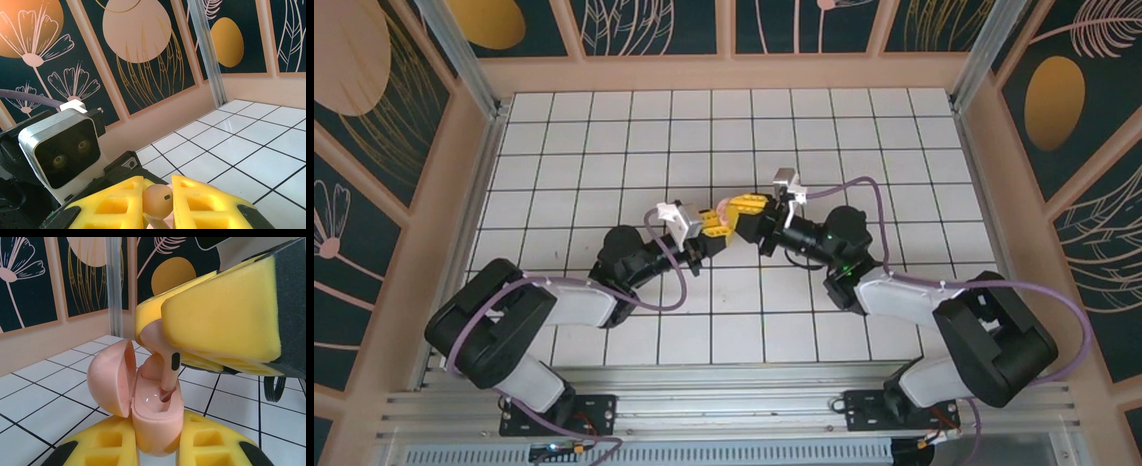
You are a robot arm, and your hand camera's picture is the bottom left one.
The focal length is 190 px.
- What's the difference between how far the surface at 47,347 is and how far the pink bump seen at 152,367 is from the camera?
- 502 mm
- What's the front-to-back distance from the pale pink charging case seen at 155,420 to the surface at 245,403, relative to the camera?
- 351 mm
- Please estimate how far the surface at 47,347 lies from the pink bump seen at 152,367.
- 601 mm
- Could you check which is nearer to the camera, the surface at 211,395 or the surface at 129,410?
- The surface at 129,410
- The pale pink charging case seen at 155,420 to the surface at 245,403, how far?
- 417 mm
- Range to the surface at 260,380?
- 510 mm
- Please give distance of the surface at 211,395 from the surface at 260,380.
- 173 mm
